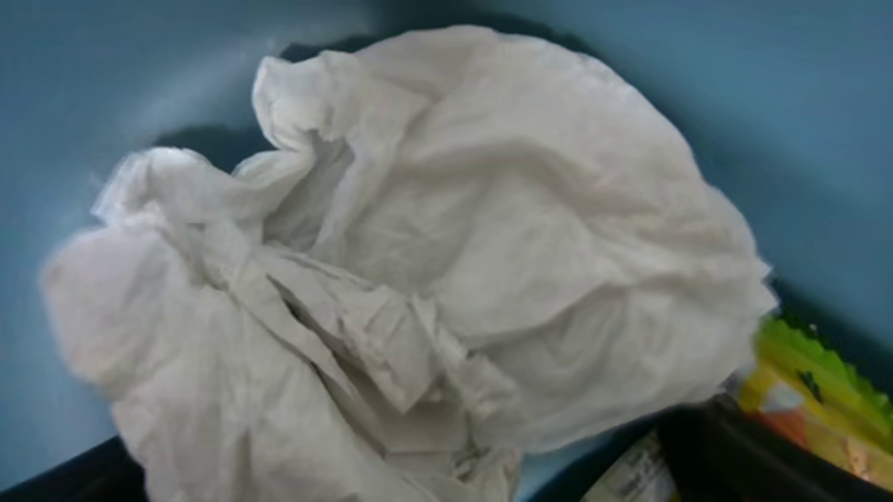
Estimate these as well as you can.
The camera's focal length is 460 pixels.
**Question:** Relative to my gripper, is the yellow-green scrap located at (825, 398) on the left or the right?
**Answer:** right

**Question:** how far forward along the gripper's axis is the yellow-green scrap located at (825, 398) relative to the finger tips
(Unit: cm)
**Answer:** 0.6 centimetres

